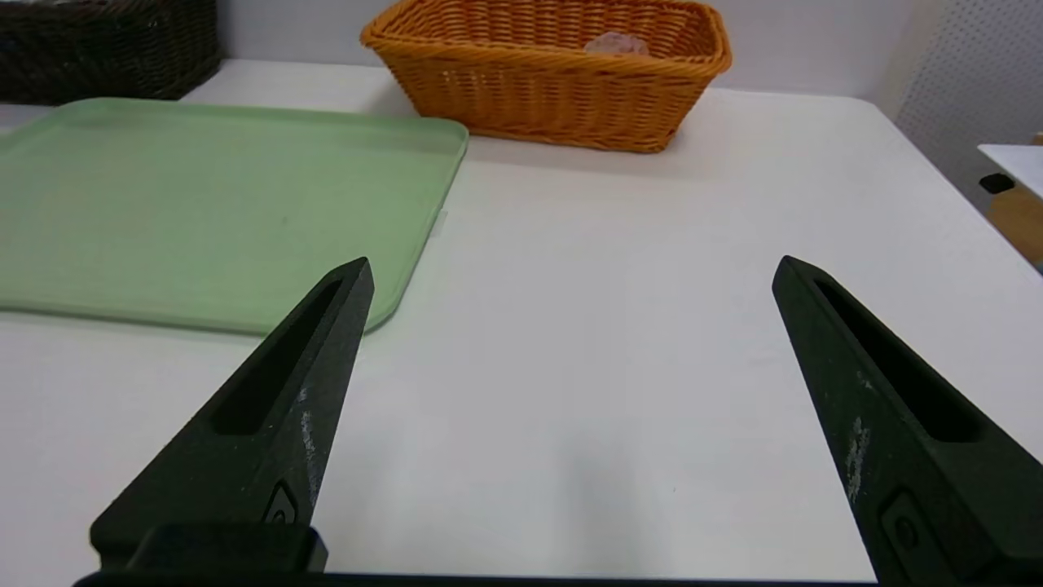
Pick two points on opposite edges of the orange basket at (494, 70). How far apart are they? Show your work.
Real size ≈ 25.2 cm
Edges: (394, 76), (715, 76)
Size in the image = 715 − 394 = 321 px
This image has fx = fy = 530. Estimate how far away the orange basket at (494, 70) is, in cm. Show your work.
Depth = focal length × real size / size in the image = 530 × 25.2 / 321 = 41.6 cm
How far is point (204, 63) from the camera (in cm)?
56.2
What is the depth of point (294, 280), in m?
0.313
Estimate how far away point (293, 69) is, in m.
0.597
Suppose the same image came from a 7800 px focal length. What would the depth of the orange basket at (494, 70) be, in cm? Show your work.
Depth = focal length × real size / size in the image = 7800 × 25.2 / 321 = 612.3 cm
